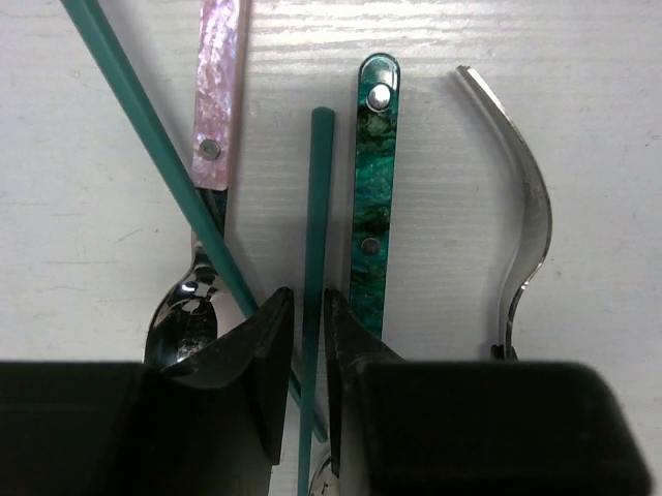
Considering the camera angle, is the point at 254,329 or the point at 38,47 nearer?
the point at 254,329

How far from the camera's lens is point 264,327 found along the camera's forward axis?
0.103m

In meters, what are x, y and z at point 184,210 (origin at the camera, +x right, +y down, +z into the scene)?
(-0.044, -0.013, 0.127)

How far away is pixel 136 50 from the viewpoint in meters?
0.121

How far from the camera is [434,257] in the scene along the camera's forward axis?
14.2 centimetres

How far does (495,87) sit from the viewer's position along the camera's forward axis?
0.121 meters

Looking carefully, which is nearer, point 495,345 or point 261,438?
point 261,438

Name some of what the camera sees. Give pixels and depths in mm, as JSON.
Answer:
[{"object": "teal-handled utensil", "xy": [372, 196], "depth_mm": 128}, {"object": "bare metal utensil", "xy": [536, 217], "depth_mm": 135}, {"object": "upright teal chopstick", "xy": [316, 227], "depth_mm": 136}, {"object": "pink-handled spoon", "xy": [219, 93], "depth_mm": 118}]

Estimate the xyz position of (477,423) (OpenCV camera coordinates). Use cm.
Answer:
(1.2, 1.3, 3.1)

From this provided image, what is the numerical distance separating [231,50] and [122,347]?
121 mm

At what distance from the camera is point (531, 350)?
154 mm

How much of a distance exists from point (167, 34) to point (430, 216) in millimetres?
99

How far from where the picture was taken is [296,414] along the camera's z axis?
0.169 m

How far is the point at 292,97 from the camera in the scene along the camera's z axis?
0.408ft

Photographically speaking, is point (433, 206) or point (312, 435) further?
point (312, 435)

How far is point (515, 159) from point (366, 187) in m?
0.048

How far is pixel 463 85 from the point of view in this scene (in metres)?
0.121
